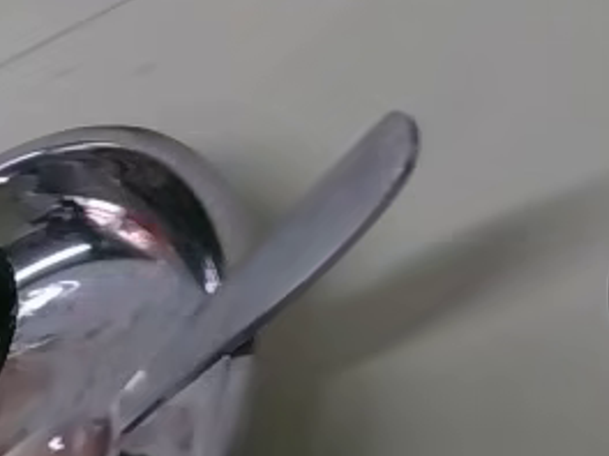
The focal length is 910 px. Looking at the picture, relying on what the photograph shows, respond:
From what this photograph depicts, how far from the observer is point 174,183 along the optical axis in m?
0.190

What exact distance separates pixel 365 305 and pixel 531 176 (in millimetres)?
39

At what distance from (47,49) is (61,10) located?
21mm

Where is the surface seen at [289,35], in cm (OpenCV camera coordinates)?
(-0.4, -5.2, 24.2)

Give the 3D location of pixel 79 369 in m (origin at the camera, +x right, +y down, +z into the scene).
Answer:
(-0.049, 0.031, 0.194)

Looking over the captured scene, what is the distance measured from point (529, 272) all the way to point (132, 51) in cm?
16.3

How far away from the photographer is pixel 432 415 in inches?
5.96

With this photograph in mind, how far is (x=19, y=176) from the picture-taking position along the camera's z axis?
220mm

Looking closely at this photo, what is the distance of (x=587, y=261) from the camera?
15.6 centimetres

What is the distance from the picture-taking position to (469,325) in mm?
159

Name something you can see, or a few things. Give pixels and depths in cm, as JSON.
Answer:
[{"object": "spoon", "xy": [254, 286], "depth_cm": 14.5}]

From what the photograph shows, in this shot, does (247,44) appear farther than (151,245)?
Yes

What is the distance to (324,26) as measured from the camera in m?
0.237

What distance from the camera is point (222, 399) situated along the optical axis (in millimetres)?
146

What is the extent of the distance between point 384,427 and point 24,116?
18.3 centimetres

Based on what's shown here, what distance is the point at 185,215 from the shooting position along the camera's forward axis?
187mm
